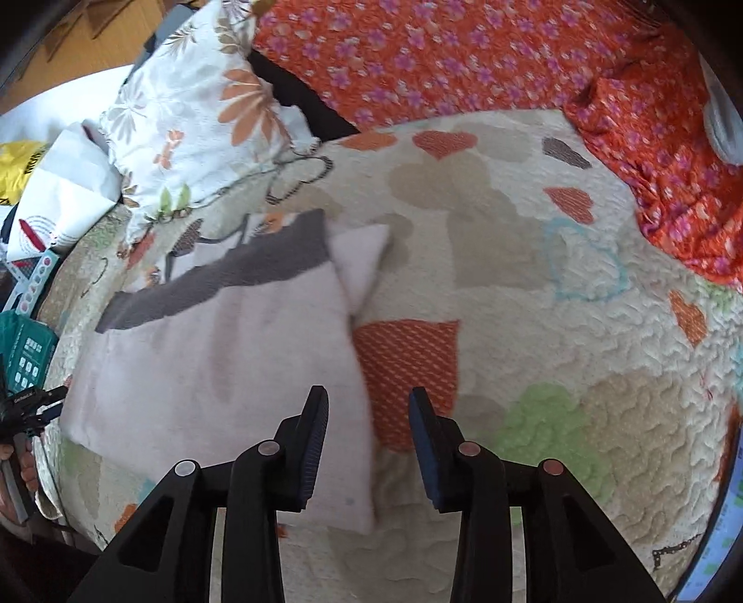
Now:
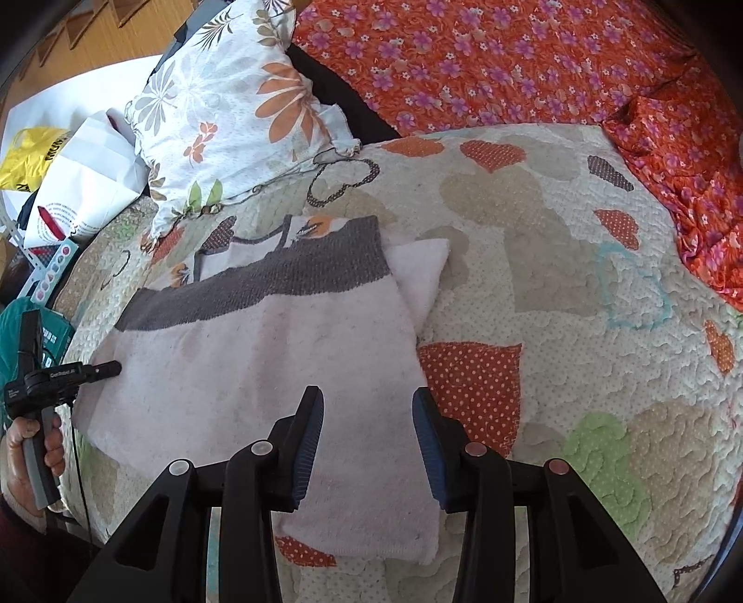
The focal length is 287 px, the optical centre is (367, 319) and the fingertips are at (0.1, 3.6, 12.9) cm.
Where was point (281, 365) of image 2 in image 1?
[232, 349]
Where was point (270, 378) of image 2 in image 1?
[222, 361]
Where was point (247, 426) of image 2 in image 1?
[202, 406]
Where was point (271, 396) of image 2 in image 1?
[223, 378]
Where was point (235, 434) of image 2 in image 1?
[192, 415]
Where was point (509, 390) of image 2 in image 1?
[446, 363]
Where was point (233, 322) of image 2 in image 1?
[194, 315]
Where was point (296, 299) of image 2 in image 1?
[247, 289]
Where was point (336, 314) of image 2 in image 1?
[280, 300]
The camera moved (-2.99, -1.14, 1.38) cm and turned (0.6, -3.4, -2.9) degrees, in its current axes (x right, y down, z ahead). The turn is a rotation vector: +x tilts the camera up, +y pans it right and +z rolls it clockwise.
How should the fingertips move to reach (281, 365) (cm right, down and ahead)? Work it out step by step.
In image 1: (232, 349)
Lens distortion: too large to triangulate
Depth by eye ≈ 18.2 cm
Right of the camera ≈ -5.7 cm
Down from the camera ≈ 3.1 cm
From the fingertips = (right, down, depth) − fingertips = (-5.7, 3.1, 18.2) − (0.1, 3.6, 12.9) = (-5.8, -0.5, 5.3) cm
Would the fingertips close on that exact spot? no
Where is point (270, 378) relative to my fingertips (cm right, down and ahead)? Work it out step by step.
In image 1: (222, 361)
Lens distortion: too large to triangulate
Depth by eye ≈ 17.6 cm
Right of the camera ≈ -6.3 cm
Down from the camera ≈ 3.8 cm
From the fingertips = (right, down, depth) − fingertips = (-6.3, 3.8, 17.6) − (0.1, 3.6, 12.9) = (-6.4, 0.2, 4.7) cm
Would the fingertips close on that exact spot? no
